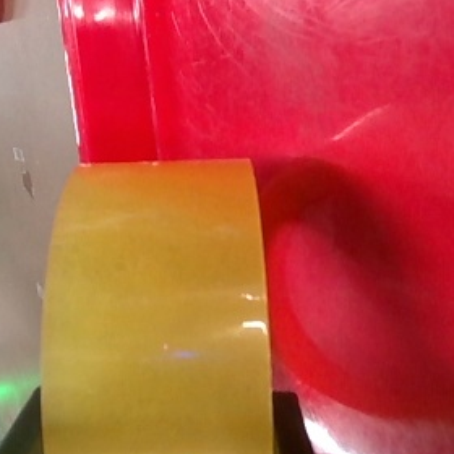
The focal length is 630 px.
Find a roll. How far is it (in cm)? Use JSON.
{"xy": [154, 321], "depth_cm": 12.8}
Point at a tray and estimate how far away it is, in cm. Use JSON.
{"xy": [443, 13], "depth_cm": 13.7}
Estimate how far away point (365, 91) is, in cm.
16.4
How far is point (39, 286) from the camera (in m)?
0.58
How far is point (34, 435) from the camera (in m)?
0.13
